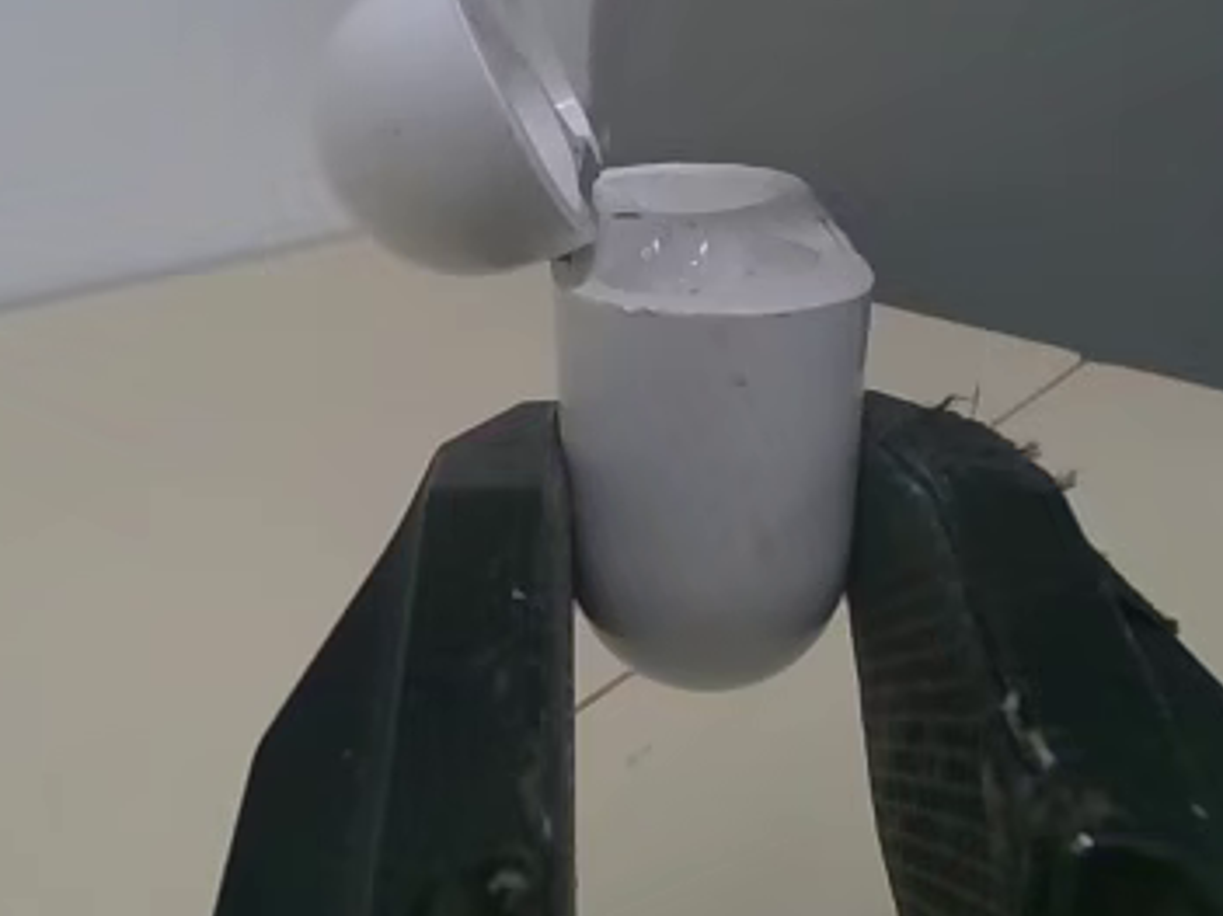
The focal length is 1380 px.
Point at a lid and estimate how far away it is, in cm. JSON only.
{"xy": [451, 158], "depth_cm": 8.0}
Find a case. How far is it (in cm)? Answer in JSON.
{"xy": [702, 430], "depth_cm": 8.1}
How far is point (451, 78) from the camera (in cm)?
7.9
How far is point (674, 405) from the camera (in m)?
0.08
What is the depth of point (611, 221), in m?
0.09
